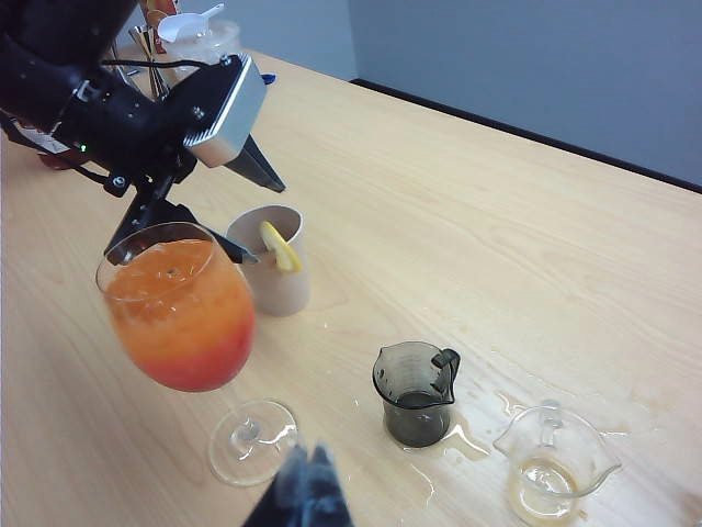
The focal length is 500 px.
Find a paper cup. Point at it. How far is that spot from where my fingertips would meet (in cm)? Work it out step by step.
Where the fingertips would meet: at (310, 456), depth ≈ 9.6 cm
Paper cup: at (276, 294), depth ≈ 48.0 cm
Ahead = object depth - fingertip depth = 48.0 - 9.6 = 38.4 cm
Right of the fingertips ≈ -6.9 cm
Down from the fingertips ≈ -0.5 cm
Distance = √(ahead² + right² + down²) = √(38.4² + (-6.9)² + (-0.5)²) = 39.0 cm
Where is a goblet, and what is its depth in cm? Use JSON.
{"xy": [189, 318], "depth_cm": 26.7}
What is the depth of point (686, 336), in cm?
42.8
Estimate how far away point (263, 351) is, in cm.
47.7
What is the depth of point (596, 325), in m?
0.449
